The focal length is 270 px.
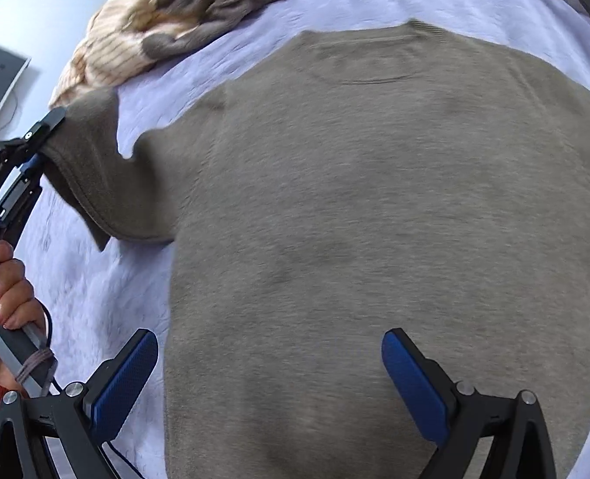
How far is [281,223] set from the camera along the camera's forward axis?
20.9 cm

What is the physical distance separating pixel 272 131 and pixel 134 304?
23.9cm

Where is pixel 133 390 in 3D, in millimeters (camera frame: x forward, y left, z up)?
(75, 60, -57)

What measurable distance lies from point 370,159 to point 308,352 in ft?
0.49

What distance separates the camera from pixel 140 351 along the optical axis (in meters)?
0.09

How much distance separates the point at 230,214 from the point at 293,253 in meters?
0.07

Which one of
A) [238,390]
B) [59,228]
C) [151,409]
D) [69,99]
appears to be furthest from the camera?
[69,99]

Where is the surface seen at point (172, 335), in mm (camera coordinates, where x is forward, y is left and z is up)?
(219, 113, -89)

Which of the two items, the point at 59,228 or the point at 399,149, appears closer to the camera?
the point at 399,149

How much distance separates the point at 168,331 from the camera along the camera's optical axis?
0.22 meters

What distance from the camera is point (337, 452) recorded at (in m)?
0.14

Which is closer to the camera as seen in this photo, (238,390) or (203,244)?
(238,390)

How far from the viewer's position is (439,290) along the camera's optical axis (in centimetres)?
15.7

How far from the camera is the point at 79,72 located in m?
0.39

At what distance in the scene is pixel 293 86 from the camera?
0.769 feet

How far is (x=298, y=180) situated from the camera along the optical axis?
0.697 ft

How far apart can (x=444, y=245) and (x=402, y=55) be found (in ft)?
0.61

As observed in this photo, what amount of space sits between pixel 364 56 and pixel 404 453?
337 millimetres

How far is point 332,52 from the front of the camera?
22.6cm

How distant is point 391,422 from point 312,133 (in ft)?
0.76

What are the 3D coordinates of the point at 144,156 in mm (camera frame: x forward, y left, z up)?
(280, 182, 105)

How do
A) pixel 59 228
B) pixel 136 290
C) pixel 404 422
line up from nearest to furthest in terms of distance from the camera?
pixel 404 422, pixel 136 290, pixel 59 228
